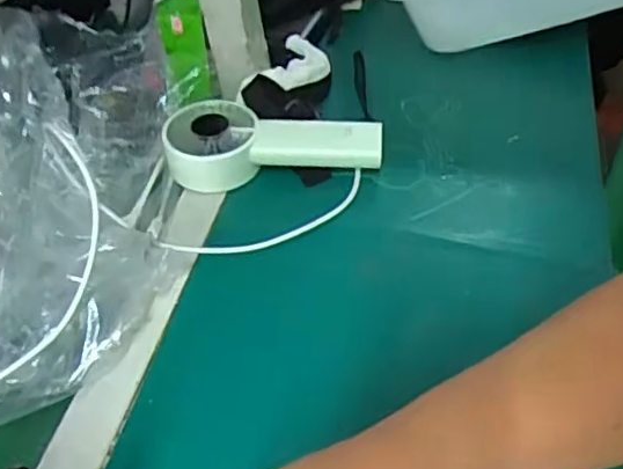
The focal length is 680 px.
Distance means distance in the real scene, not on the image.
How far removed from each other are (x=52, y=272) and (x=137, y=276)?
2.45 inches

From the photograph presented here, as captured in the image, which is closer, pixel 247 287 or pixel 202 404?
pixel 202 404

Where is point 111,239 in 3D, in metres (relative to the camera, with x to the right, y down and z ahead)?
(-0.150, 0.003, 0.508)

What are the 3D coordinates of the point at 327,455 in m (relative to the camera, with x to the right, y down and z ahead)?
(0.006, 0.078, 0.240)

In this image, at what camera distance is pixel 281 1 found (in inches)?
30.69

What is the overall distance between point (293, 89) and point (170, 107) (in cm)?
10.8

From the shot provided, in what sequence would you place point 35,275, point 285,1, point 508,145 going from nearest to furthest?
point 35,275
point 508,145
point 285,1

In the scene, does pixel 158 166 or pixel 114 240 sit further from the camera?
pixel 158 166

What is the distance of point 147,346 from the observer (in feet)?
1.523

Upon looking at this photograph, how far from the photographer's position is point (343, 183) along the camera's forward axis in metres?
0.561

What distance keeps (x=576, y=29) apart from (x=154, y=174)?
42.9cm

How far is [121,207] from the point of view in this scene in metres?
0.536

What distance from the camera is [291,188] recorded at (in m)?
0.564

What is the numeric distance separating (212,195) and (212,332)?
0.125 m

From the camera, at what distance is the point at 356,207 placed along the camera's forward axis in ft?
1.766

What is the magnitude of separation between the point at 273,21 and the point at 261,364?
48.2 centimetres

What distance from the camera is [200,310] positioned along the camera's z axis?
1.617 feet

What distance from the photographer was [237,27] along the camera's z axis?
580 millimetres

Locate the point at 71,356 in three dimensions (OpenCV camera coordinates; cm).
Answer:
(-15.5, 7.8, 43.5)

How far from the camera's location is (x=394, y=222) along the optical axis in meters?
0.526

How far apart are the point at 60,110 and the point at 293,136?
0.663 ft

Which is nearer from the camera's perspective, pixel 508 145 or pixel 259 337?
pixel 259 337

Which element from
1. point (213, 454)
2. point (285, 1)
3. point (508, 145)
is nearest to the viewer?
point (213, 454)
